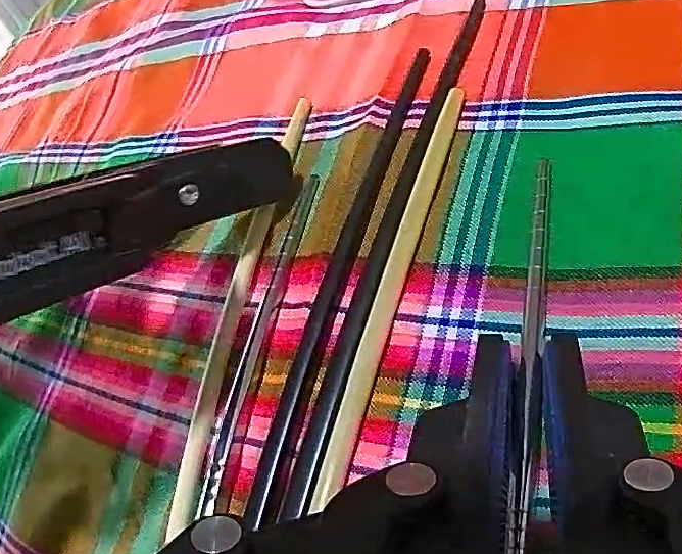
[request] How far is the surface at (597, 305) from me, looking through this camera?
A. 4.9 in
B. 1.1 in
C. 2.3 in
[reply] A
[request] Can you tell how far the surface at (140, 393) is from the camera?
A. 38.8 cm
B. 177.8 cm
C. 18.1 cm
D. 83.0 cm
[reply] C
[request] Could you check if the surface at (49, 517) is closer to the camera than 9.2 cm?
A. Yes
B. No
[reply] B
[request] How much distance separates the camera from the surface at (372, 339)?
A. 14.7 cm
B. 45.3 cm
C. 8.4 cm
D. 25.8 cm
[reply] A
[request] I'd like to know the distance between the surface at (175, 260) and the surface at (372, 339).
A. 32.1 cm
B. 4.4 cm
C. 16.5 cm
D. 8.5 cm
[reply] D
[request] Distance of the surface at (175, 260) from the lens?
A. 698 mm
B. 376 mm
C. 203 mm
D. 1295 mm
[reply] C
